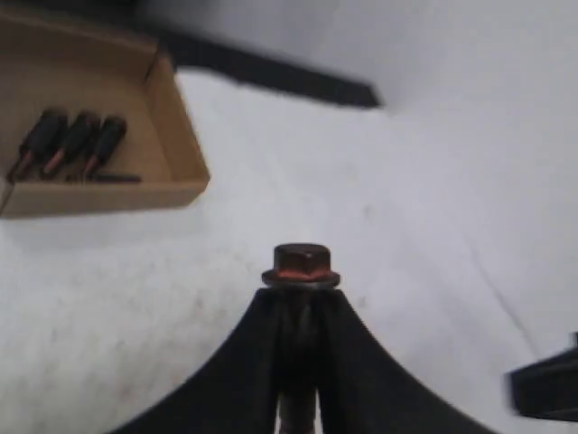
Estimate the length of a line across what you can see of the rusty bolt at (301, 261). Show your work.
Real size ~ 1.0 cm
Edge pixels: (301, 284), (302, 244)
Size in the image = sqrt((302 - 301)**2 + (284 - 244)**2) = 40 px
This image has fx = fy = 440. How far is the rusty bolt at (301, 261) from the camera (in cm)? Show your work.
Distance from the camera = focal length * real size / size in the image = 440 * 1.0 / 40 = 11.0 cm
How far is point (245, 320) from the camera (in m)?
0.097
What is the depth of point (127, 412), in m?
0.294
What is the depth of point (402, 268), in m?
0.591
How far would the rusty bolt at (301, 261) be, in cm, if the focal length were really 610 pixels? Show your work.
Distance from the camera = focal length * real size / size in the image = 610 * 1.0 / 40 = 15.2 cm
